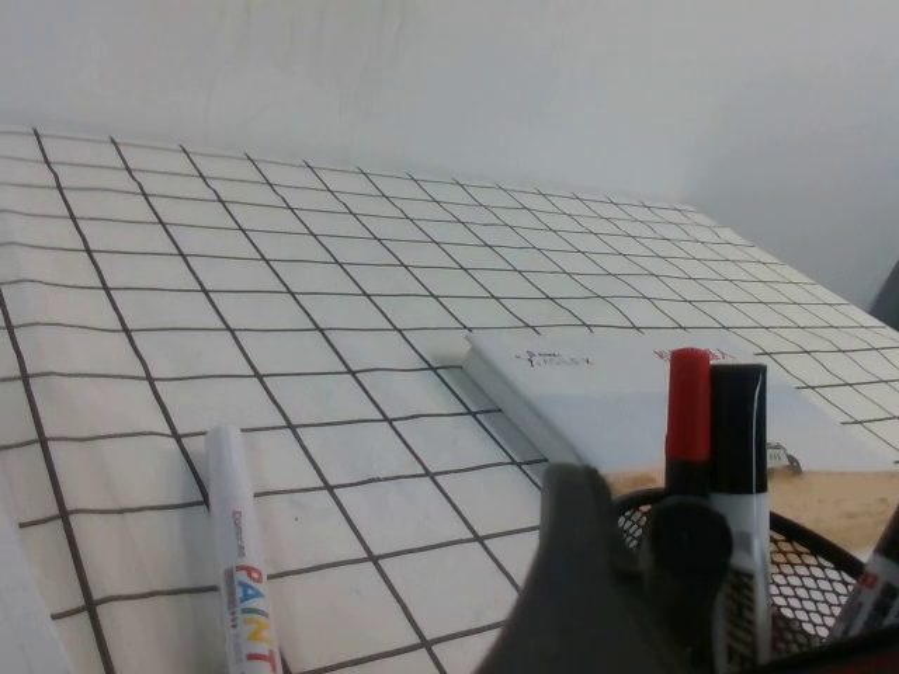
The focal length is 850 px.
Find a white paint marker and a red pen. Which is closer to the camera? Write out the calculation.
White paint marker: pixel (250, 645), depth ≈ 23.7 cm
Red pen: pixel (688, 441), depth ≈ 19.2 cm
Comparison: 19.2 < 23.7
Closer to the camera: red pen
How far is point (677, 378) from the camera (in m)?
0.194
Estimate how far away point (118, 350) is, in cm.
36.9
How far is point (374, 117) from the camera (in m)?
0.683
